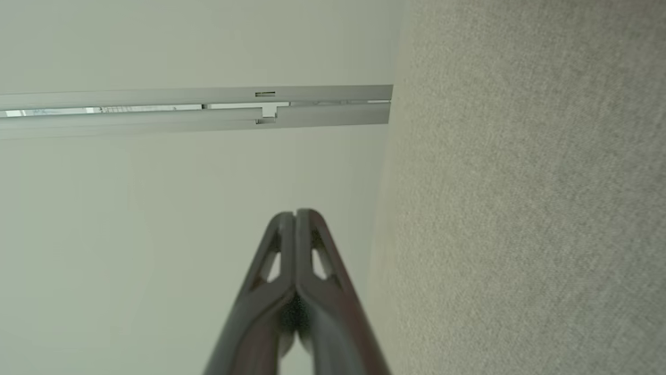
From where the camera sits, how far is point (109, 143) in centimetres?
57.3

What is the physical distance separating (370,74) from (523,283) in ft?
1.360

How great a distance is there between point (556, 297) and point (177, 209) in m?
0.551

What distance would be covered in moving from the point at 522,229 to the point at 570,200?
0.124 ft

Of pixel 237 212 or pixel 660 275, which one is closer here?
pixel 660 275

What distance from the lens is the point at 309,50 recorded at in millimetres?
560

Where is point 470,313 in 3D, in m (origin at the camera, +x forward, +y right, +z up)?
(0.289, 0.086, -0.080)

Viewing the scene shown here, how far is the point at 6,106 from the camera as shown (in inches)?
20.64

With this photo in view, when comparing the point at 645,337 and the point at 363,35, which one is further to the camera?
the point at 363,35

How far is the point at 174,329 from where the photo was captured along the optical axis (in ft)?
2.563

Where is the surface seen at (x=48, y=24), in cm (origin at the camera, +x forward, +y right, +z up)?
(48.6, -33.8, 19.5)

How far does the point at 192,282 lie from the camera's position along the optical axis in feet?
2.385

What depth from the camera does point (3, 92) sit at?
0.517m

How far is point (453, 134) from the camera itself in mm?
301

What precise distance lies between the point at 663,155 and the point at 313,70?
0.466 meters

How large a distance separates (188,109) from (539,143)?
46.5cm

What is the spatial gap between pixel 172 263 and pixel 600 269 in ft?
2.102

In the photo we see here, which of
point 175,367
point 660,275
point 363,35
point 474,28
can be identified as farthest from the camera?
point 175,367

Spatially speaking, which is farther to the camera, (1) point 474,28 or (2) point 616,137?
(1) point 474,28

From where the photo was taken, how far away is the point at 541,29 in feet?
0.684

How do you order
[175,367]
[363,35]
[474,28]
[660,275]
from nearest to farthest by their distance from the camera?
[660,275]
[474,28]
[363,35]
[175,367]

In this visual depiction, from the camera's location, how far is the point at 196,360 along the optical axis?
83.7 centimetres

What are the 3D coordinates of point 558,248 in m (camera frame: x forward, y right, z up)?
(0.204, 0.098, -0.027)
